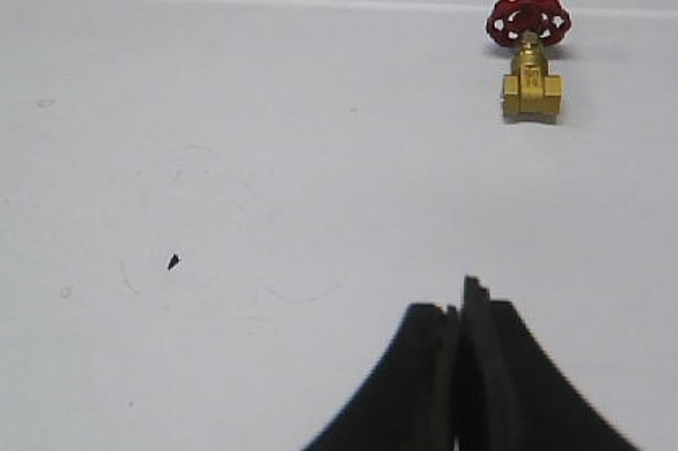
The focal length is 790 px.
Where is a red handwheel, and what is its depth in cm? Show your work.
Pixel: (544, 17)
Opposite edges: (488, 20), (567, 17)
Apparent size = sqrt((567 - 488)^2 + (20 - 17)^2) = 79 px
True size ≈ 4.9 cm
Distance from the camera = focal length * true size / apparent size = 790 * 4.9 / 79 = 49.0 cm
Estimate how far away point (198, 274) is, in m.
0.40
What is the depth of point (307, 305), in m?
0.39
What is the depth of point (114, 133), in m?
0.46
